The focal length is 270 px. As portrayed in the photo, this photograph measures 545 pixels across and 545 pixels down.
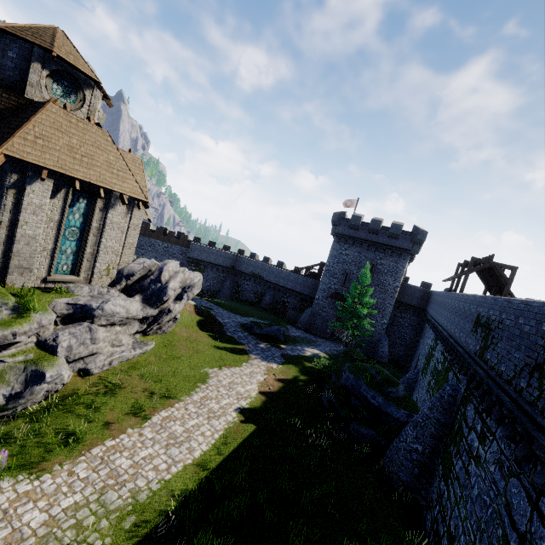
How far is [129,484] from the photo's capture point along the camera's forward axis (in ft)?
31.6

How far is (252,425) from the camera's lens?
14.9 m

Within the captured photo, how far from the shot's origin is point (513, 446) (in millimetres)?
7211

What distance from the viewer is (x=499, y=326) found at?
940cm

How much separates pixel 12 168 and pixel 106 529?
558 inches

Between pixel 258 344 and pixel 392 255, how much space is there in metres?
20.7

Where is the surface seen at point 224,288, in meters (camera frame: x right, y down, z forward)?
(-8.48, 2.78, 48.03)

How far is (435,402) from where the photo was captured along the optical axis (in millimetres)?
13602

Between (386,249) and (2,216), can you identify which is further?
(386,249)

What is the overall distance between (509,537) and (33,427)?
50.2 ft

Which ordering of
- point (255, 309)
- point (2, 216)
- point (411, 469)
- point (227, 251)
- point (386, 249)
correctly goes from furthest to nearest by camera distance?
point (227, 251) > point (255, 309) > point (386, 249) > point (411, 469) > point (2, 216)

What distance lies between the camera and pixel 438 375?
59.2 ft

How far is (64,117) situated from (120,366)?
13206 millimetres

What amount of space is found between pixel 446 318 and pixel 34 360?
23579mm

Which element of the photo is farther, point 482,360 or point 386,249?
point 386,249

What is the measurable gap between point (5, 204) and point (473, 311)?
71.9 ft

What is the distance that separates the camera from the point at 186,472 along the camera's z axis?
10836 millimetres

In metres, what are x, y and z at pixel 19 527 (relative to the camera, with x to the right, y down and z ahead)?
(-7.01, 7.06, 7.54)

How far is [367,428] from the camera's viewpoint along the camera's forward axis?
16406 mm

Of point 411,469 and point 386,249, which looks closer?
point 411,469

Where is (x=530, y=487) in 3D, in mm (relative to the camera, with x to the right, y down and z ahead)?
(5757, 4790, 6070)

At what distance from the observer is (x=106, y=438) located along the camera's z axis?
11.2 metres

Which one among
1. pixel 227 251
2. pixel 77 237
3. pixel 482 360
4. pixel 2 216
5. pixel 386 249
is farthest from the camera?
pixel 227 251
